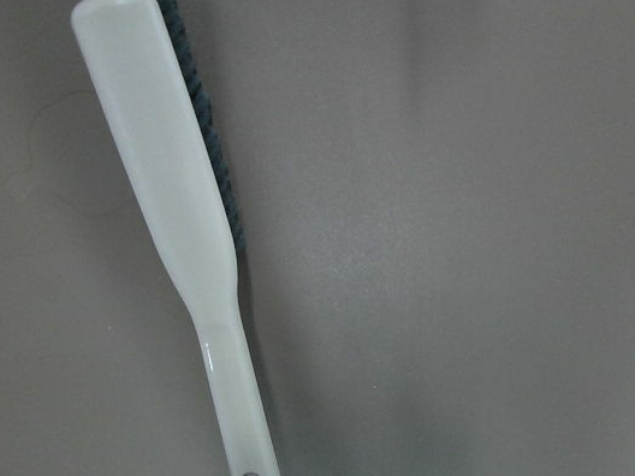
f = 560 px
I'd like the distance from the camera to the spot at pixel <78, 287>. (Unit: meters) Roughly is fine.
The estimated depth of the spot at pixel <78, 287> from the camera is 0.34 m.
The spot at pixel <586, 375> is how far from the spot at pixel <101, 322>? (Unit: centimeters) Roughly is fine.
Taking depth into account, the spot at pixel <101, 322> and the spot at pixel <586, 375> are 31 cm apart.
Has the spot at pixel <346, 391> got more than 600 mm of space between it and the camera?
no
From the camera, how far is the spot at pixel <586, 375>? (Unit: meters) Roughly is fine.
The spot at pixel <586, 375> lies at roughly 0.36 m from the camera.
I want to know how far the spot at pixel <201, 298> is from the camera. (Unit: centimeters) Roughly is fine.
The depth of the spot at pixel <201, 298> is 27 cm.
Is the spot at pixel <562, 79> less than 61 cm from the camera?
yes
